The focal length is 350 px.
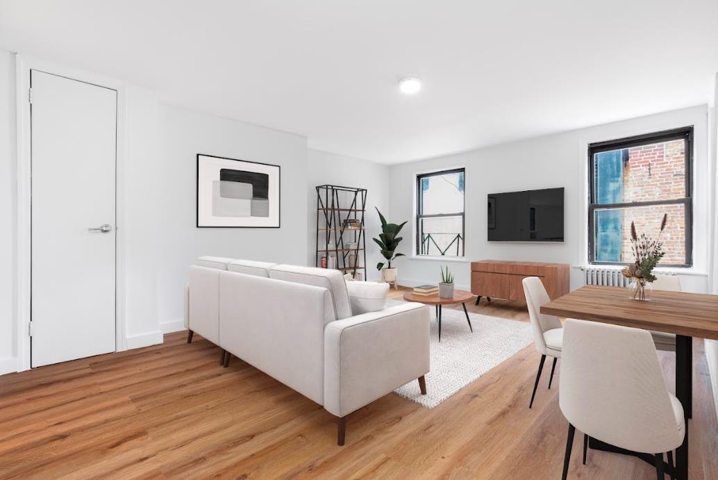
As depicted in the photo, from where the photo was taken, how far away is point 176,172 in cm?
377

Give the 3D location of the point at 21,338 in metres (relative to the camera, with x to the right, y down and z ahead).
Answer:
(-2.61, 0.76, 2.68)

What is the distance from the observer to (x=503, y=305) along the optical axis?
16.6ft

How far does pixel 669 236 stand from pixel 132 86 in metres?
5.92

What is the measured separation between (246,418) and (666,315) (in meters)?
2.17

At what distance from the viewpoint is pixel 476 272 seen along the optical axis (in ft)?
16.6

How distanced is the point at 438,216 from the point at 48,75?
550 cm

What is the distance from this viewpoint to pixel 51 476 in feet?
5.02

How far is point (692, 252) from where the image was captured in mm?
3818

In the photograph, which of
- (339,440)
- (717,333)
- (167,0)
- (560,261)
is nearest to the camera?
(717,333)

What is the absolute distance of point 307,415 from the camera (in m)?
2.04

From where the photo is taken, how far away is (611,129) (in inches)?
170

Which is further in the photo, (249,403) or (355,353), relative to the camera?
(249,403)

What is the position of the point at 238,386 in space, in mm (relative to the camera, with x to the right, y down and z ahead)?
(-838, 1019, 2410)

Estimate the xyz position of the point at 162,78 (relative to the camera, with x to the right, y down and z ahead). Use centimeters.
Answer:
(-176, -144, 311)

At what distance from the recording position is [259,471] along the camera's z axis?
155 cm

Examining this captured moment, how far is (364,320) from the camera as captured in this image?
6.03 ft

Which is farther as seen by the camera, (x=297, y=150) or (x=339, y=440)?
(x=297, y=150)

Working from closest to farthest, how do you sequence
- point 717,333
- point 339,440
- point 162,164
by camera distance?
1. point 717,333
2. point 339,440
3. point 162,164

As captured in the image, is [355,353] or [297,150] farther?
[297,150]

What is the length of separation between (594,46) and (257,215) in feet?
12.2

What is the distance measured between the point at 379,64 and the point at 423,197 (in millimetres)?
4058

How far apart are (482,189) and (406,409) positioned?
4.33 meters
